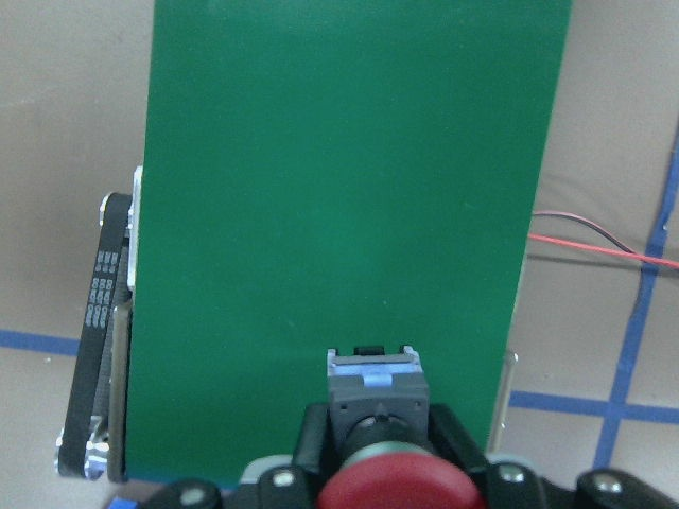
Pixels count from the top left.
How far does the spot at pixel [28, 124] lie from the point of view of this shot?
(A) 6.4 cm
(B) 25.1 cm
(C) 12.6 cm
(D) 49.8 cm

B

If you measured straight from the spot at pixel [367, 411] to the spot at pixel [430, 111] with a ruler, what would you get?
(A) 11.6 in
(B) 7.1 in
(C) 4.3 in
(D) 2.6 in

C

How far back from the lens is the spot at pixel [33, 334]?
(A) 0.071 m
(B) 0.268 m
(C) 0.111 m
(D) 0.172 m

B

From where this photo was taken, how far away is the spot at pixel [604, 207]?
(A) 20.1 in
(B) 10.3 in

B

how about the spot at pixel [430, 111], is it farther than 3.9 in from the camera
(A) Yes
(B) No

A

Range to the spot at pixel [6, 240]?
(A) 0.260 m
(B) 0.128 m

A

